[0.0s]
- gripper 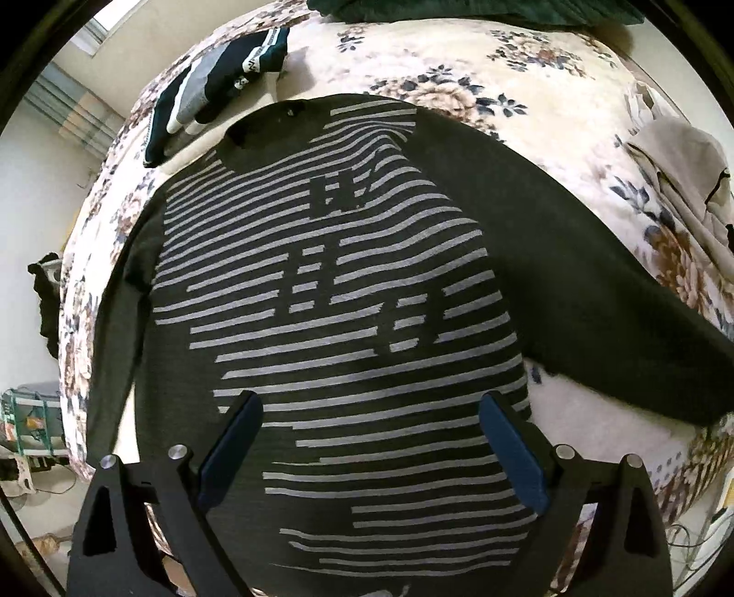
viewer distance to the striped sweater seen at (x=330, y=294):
24.1 cm
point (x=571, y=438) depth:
17.4 cm
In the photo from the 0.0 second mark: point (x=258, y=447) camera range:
22.4 cm
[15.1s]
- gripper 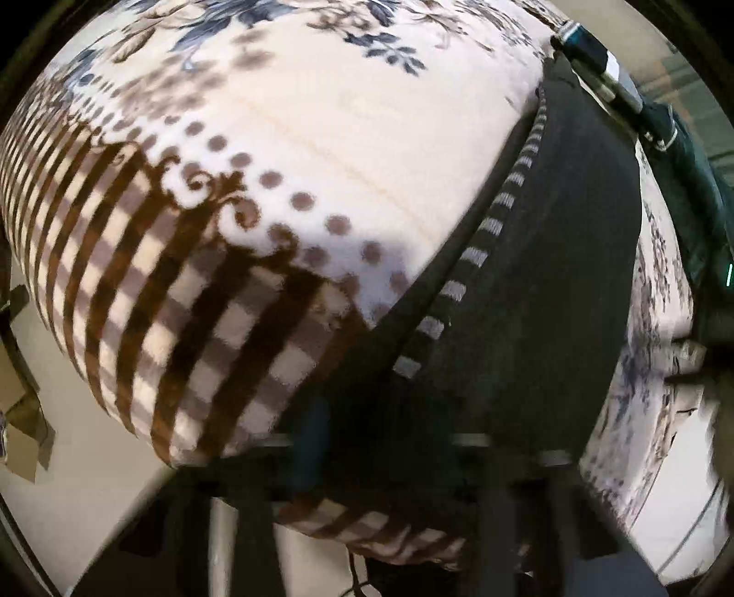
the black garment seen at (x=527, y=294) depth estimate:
13.6 cm
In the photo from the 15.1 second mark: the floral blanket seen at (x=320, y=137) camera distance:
12.1 cm
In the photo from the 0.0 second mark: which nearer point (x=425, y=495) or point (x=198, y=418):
Point (x=425, y=495)
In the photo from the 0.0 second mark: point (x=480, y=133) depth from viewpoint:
24.4 cm
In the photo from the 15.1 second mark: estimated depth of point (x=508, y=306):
13.3 cm
